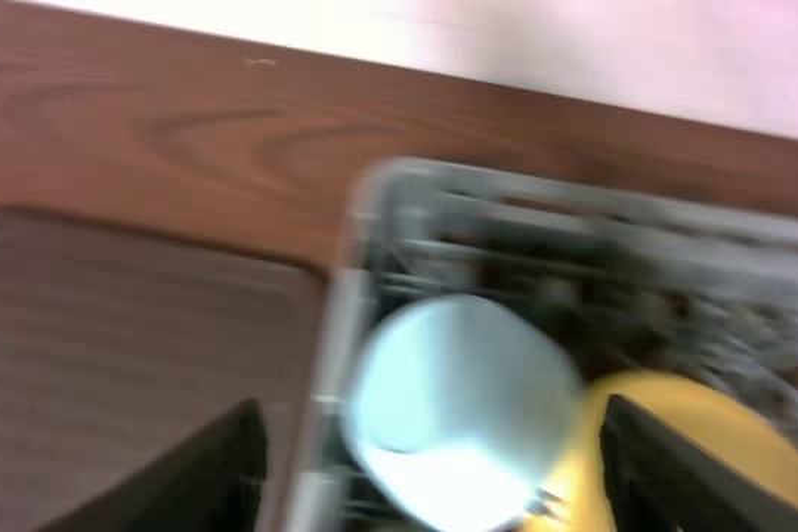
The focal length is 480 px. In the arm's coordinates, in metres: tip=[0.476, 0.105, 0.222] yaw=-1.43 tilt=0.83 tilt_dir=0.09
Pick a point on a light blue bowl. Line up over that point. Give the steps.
Light blue bowl: pixel (458, 407)
Spot straight below the gripper: (410, 453)
Gap right in the picture ≈ 0.021 m
Gap up in the picture ≈ 0.018 m
Picture right, in the arm's axes = (cos(yaw), sin(yaw)) = (cos(-1.43), sin(-1.43)) = (0.140, -0.990)
Picture up, in the arm's axes = (-sin(yaw), cos(yaw)) = (0.990, 0.140)
Move = gap right × picture right + gap up × picture up = 0.021 × (0.140, -0.990) + 0.018 × (0.990, 0.140) = (0.021, -0.018) m
Target = tip + move = (0.476, 0.105) + (0.021, -0.018) = (0.497, 0.087) m
Length of the move = √(0.021² + (-0.018)²) = 0.028 m
Already lined up (within 0.02 m)? 0.028 ≥ 0.02, so no
